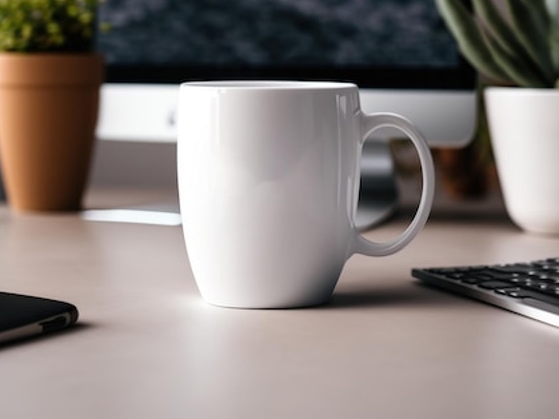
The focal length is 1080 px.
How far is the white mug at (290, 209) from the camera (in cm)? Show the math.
Opposite edges: (178, 194), (434, 194)
Actual size ≈ 15.1 cm
Apparent size = 434 − 178 = 256 px
Distance = focal length × actual size / apparent size = 1080 × 15.1 / 256 = 63.7 cm
